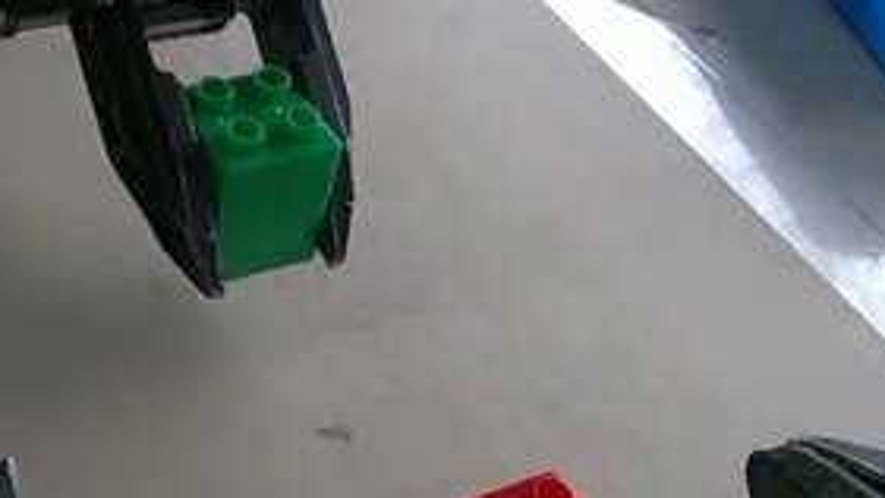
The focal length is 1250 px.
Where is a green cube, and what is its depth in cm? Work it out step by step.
Pixel: (269, 140)
Opposite edges: (257, 74), (294, 263)
Size in pixels = sqrt((294 - 257)^2 + (263 - 74)^2) = 193 px
Physical size: about 4.6 cm
Depth = focal length * physical size / size in pixels = 1250 * 4.6 / 193 = 29.8 cm
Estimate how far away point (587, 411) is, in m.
0.325
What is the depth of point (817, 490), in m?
0.088
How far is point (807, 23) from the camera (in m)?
0.481
